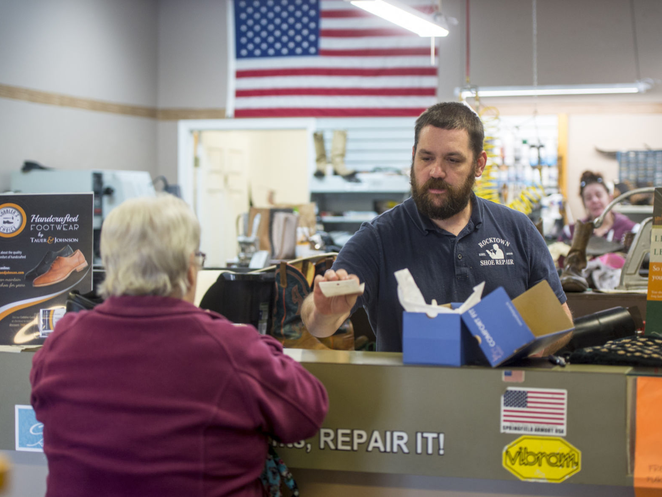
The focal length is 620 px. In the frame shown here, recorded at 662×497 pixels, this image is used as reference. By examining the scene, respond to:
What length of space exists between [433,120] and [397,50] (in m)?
5.83

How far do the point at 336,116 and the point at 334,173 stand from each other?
687 mm

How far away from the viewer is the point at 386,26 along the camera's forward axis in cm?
733

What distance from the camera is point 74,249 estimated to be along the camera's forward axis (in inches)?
71.2

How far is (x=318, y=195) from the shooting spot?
25.2ft

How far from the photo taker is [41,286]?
1808 mm

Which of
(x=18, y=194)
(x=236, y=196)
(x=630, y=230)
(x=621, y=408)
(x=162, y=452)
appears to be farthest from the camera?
(x=236, y=196)

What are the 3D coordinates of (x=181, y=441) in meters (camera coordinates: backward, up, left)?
(-1.06, -0.33, 0.25)

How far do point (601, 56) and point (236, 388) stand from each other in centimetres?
735

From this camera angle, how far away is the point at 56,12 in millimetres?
6437

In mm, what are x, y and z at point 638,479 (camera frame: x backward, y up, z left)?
(-1282, -482, -643)

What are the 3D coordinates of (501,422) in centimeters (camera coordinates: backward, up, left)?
(-132, -37, -36)

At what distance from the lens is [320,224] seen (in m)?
7.19

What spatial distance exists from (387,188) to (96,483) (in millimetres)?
6280

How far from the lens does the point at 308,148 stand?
768 centimetres

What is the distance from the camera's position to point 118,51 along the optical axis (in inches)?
290

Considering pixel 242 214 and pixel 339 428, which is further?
pixel 242 214

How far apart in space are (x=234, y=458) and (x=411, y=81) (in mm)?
6763

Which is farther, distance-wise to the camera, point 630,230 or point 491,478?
point 630,230

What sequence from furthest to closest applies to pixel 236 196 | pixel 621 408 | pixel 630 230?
pixel 236 196, pixel 630 230, pixel 621 408

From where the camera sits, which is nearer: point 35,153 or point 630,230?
point 630,230

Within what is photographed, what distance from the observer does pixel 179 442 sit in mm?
1064

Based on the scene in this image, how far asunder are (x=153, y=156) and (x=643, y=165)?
19.5 ft
